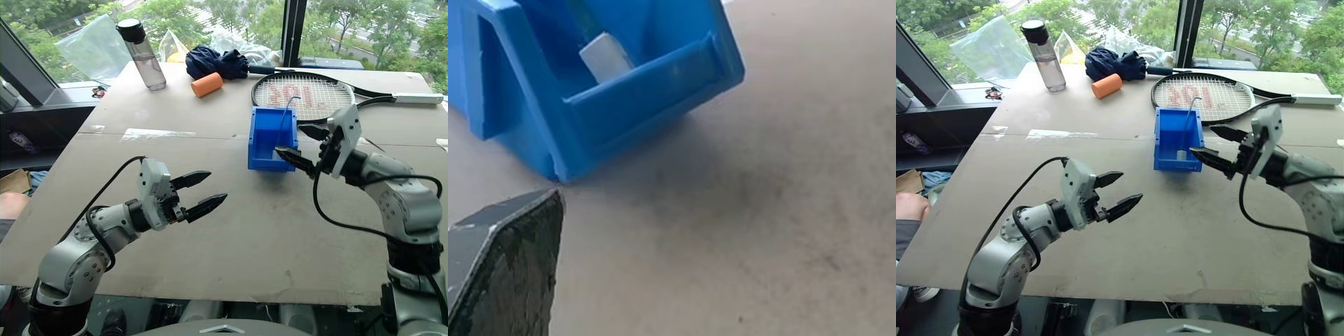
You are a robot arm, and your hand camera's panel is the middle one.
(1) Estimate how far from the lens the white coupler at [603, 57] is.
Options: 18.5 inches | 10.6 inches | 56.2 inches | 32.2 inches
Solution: 10.6 inches
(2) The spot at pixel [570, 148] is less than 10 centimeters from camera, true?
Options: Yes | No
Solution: No
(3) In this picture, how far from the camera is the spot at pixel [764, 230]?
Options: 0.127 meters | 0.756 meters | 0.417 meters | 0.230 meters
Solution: 0.230 meters
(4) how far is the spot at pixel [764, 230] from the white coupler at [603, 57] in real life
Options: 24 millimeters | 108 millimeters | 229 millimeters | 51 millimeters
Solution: 108 millimeters
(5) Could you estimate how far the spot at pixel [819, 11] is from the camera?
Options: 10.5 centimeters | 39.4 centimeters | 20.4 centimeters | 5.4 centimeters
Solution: 39.4 centimeters
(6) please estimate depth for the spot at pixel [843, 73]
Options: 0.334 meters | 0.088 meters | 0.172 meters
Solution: 0.334 meters
